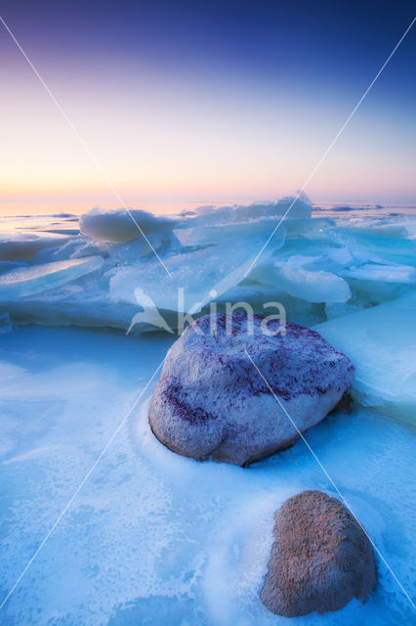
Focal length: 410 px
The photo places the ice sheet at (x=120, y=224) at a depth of 10.8 ft.
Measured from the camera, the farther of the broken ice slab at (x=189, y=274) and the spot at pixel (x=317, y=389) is the broken ice slab at (x=189, y=274).
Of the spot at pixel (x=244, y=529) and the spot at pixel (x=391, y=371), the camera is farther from the spot at pixel (x=391, y=371).
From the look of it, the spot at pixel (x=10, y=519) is 4.8 ft from the camera.
